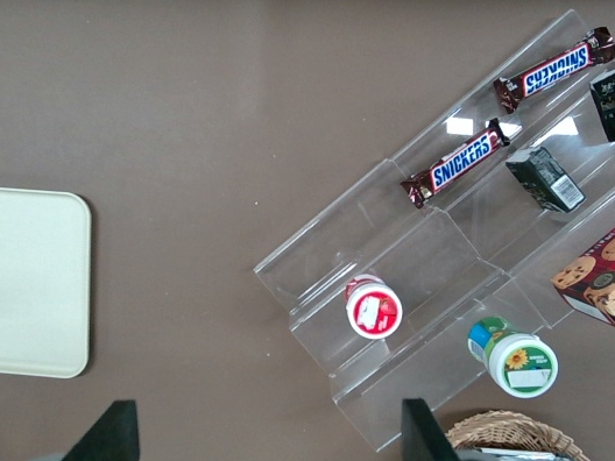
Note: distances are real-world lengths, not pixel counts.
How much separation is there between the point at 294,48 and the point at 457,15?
0.203 meters

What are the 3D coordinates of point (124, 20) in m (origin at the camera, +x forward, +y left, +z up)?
(0.594, 0.232, 0.266)

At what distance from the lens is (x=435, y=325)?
542mm

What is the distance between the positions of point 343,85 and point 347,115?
38mm

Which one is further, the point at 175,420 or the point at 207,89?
the point at 175,420

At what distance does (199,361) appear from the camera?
2.072 feet

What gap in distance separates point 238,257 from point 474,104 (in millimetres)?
358

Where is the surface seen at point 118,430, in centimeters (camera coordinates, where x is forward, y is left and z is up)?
(12.4, 5.1, -5.4)

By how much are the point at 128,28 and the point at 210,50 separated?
107 millimetres

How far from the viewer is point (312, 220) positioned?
606 mm

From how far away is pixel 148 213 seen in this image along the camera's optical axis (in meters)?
0.615

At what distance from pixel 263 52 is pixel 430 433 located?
0.555 meters

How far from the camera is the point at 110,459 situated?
119 mm

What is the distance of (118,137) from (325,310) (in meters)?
0.351

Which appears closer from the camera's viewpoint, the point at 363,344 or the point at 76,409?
the point at 363,344

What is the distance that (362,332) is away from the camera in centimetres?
40.8

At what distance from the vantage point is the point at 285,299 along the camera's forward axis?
613 mm

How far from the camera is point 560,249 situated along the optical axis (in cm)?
50.4

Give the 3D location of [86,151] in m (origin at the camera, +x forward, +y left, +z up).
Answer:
(0.612, 0.291, 0.104)

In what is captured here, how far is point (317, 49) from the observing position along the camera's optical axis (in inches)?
23.09
